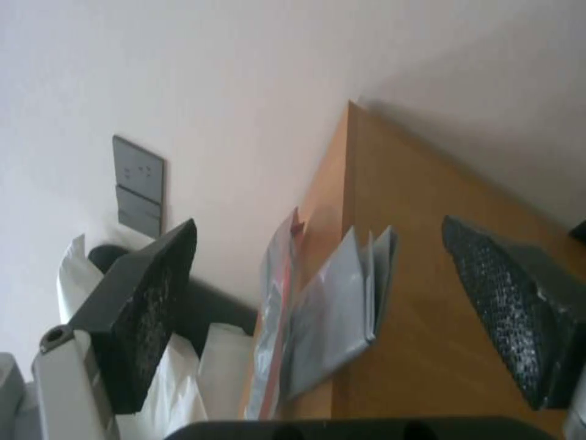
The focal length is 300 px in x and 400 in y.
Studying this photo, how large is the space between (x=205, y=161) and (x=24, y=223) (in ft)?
1.739

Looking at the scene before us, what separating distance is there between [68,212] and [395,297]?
698mm

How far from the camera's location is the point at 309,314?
0.752ft

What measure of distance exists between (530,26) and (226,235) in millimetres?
513

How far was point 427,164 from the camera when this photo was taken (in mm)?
381

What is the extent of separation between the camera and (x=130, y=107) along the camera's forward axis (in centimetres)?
46.4

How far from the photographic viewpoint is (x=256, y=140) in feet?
1.501

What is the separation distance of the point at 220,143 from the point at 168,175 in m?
0.127

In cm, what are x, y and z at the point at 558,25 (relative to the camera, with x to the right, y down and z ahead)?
(28.3, -15.5, 31.4)

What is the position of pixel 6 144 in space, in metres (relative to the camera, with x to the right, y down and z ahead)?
(-0.542, -0.105, 0.554)

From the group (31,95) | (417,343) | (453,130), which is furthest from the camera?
(31,95)

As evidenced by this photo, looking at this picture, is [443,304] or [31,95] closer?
[443,304]

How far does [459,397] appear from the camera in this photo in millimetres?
234

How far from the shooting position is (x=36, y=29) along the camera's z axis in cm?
41.9

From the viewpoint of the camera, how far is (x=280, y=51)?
377 millimetres

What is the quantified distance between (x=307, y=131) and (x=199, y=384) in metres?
0.441

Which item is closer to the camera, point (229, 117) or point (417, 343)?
point (417, 343)

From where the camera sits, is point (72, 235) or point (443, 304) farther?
point (72, 235)

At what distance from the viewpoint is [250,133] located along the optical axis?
452mm

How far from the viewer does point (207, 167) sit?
505mm

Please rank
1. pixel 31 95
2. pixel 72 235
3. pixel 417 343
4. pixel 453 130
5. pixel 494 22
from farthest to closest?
pixel 72 235
pixel 31 95
pixel 453 130
pixel 494 22
pixel 417 343

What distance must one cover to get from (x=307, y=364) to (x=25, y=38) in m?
0.532

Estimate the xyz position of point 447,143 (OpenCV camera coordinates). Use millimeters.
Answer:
(212, -78, 406)
